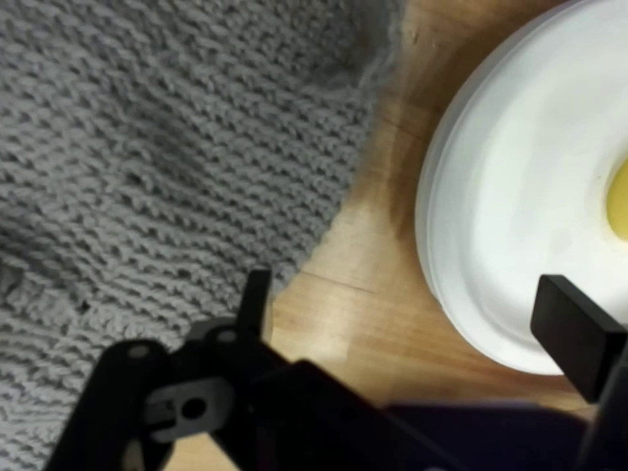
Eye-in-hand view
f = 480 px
**Question:** Need depth of the grey knitted cloth at pixel (x=114, y=169) from the camera. Give it in centimetres. Answer in JSON.
**Answer:** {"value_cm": 15.1}

**Question:** Are the camera and the white plate at pixel (x=526, y=248) separated by more than 50 centimetres? Answer in JSON.
**Answer:** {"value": false}

**Question:** The spot at pixel (x=392, y=41) is how far from the camera? Give it in centimetres. Answer in JSON.
**Answer:** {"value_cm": 13.3}

**Question:** How much distance separates the camera from the spot at pixel (x=456, y=170)? Give it in centimetres. Answer in JSON.
**Answer:** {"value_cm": 16.6}

**Question:** Check whether the distance from the camera to the spot at pixel (x=414, y=145) is below 9 centimetres. Answer in JSON.
**Answer:** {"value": false}

